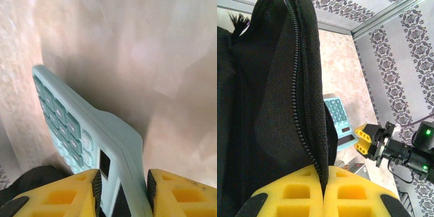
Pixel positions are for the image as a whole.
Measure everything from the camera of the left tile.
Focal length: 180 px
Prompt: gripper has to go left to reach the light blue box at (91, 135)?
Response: yep

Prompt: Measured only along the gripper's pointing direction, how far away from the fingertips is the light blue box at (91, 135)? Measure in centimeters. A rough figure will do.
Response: 2 centimeters

